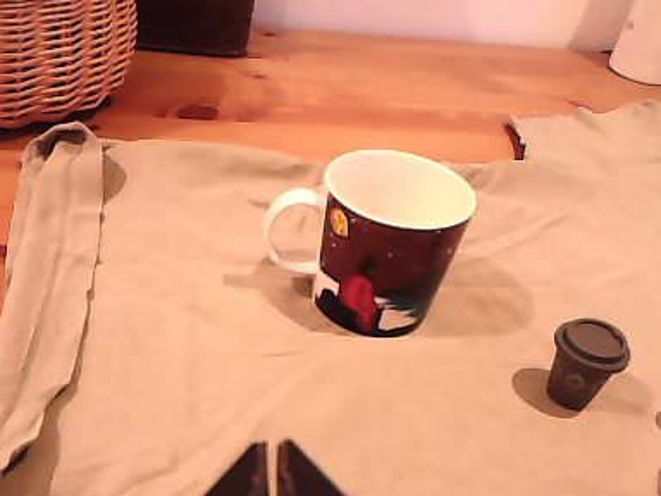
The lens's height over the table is 11.0 inches.
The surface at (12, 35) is 3.0 inches above the table.
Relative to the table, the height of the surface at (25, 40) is 2.9 inches.
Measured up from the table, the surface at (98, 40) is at 2.4 inches.
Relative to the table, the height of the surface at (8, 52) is 2.6 inches.
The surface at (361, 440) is 0.0 inches above the table.
